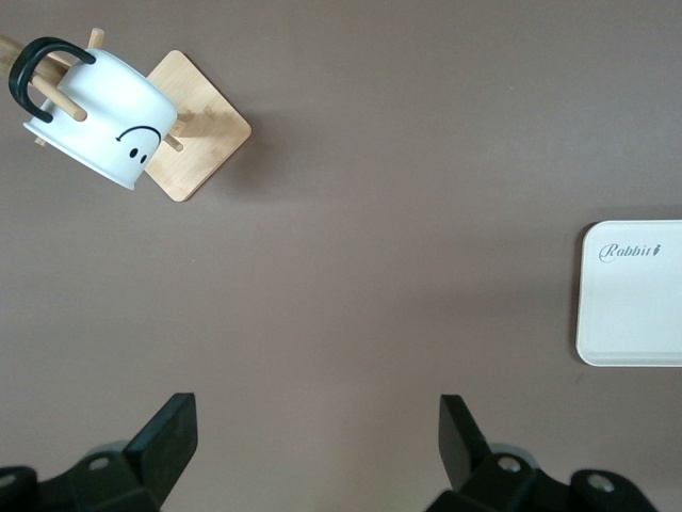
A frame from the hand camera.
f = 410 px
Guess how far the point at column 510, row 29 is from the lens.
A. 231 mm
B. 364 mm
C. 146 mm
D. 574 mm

D.

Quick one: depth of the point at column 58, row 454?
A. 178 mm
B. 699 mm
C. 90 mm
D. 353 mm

B.

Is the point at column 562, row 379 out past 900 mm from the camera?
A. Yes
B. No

B.

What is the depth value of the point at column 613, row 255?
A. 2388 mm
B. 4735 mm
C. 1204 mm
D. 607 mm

D.

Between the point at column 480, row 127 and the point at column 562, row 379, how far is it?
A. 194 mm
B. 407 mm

B.

